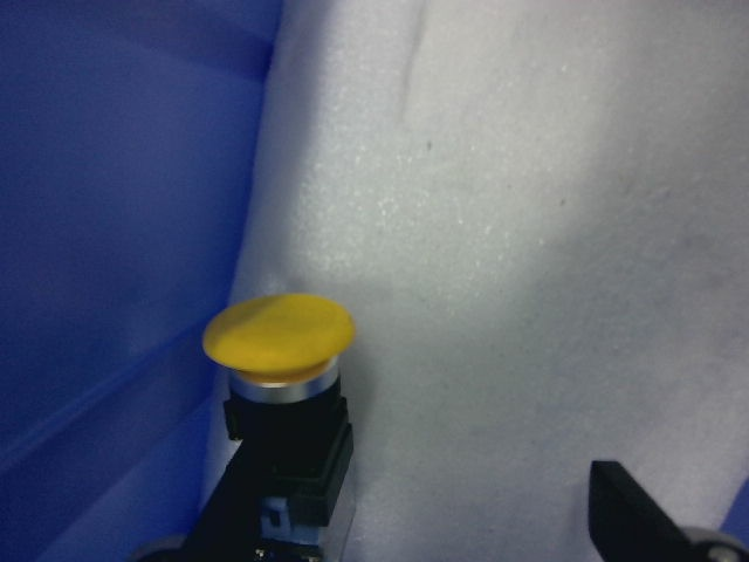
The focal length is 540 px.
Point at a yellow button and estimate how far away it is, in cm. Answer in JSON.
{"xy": [279, 334], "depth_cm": 13.7}
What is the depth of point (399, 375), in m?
0.169
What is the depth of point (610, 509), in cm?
13.3
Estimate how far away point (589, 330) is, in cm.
15.9
